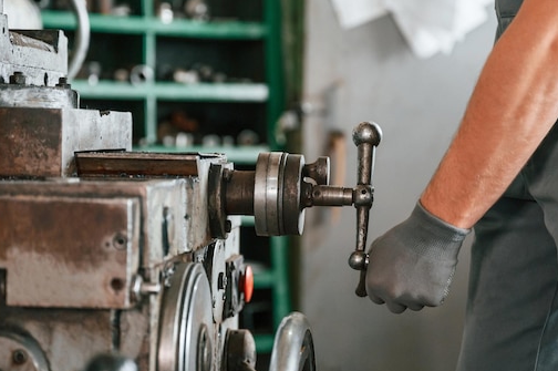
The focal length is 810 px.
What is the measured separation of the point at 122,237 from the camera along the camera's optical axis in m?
0.90

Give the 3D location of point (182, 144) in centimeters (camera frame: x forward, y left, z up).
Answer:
(330, 40, 17)

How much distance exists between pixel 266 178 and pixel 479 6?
6.42 feet

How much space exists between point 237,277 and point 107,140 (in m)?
0.32

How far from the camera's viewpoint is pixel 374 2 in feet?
9.46

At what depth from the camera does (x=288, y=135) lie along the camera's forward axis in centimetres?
322

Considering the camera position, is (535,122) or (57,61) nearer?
(535,122)

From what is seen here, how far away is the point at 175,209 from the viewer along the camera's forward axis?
3.34 ft

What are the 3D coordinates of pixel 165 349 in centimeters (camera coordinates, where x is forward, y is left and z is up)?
(94, 13, -19)

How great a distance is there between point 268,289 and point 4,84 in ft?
8.32

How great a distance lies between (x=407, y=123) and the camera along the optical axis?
2906mm

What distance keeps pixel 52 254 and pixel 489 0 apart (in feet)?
7.59

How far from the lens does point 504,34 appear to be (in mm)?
1073

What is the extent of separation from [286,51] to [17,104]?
7.40ft

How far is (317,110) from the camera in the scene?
2.91 m

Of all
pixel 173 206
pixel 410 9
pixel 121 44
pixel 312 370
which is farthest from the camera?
pixel 121 44

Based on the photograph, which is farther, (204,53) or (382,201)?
(204,53)

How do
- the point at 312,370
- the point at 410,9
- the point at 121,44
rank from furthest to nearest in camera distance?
the point at 121,44 → the point at 410,9 → the point at 312,370

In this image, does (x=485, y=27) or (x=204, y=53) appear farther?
(x=204, y=53)

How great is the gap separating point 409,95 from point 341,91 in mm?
243

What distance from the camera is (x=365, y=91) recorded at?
290cm

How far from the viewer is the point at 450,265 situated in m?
1.16

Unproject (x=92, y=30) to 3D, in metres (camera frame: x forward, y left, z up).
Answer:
(3.22, 0.74, 0.62)
